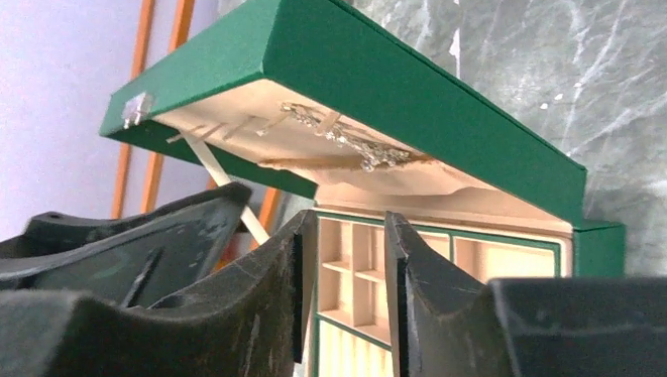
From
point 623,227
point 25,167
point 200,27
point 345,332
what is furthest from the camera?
point 200,27

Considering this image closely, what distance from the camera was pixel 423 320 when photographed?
0.213 ft

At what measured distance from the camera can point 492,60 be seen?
30.2 centimetres

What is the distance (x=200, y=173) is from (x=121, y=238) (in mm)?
470

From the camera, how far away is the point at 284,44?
0.349ft

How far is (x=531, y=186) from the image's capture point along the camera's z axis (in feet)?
0.56

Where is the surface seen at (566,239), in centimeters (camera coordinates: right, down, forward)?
(11.3, 2.5, 20.4)

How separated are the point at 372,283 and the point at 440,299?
0.28 m

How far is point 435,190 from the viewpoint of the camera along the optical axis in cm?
25.3

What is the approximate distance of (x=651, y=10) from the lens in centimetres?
22.0

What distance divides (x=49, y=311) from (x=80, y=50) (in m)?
0.74

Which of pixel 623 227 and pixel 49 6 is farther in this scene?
pixel 49 6

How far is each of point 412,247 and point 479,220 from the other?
0.515 feet

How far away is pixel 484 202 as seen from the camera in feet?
0.80

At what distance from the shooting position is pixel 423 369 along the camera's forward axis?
6.7cm

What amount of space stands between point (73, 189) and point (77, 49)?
20.3 centimetres

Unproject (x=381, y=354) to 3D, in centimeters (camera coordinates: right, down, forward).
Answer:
(3.5, 11.9, 31.7)

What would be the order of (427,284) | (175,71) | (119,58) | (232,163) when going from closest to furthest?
(427,284) < (175,71) < (232,163) < (119,58)

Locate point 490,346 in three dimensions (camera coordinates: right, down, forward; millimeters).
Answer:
(15, 15, 40)

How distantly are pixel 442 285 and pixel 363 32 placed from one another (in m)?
0.07

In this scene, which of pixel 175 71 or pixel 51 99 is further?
pixel 51 99

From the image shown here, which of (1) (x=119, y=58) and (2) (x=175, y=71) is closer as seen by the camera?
(2) (x=175, y=71)

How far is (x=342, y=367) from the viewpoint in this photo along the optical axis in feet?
1.16
